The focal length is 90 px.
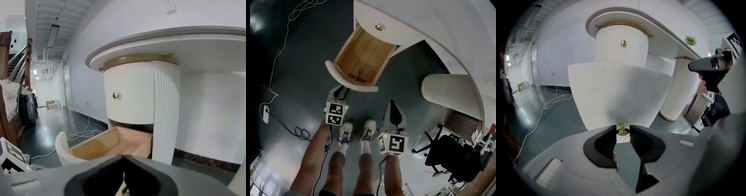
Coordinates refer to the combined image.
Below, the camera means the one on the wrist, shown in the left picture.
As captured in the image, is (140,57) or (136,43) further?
(140,57)

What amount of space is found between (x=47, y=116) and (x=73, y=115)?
1.15m

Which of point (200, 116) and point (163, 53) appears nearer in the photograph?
point (163, 53)

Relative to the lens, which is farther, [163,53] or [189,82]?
[189,82]

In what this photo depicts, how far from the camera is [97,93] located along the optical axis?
5.203ft

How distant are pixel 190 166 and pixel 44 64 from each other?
241.05 inches

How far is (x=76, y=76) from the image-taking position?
7.679ft

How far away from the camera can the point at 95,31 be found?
1.52m

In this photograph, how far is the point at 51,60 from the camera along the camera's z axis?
3.60m

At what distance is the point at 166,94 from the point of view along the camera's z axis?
13.30 inches

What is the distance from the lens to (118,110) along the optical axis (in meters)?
0.37

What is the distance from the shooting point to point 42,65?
402.5 cm

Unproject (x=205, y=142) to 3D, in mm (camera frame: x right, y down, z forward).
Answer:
(661, 335, 529)

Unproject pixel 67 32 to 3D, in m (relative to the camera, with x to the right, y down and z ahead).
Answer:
(-1.762, -2.165, 2.451)

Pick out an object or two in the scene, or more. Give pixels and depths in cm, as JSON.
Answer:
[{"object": "drawer", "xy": [111, 141], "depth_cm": 43.0}]

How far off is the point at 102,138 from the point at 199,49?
505 millimetres

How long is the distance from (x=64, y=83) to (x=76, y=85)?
5.741 feet

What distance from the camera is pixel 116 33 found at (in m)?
1.15
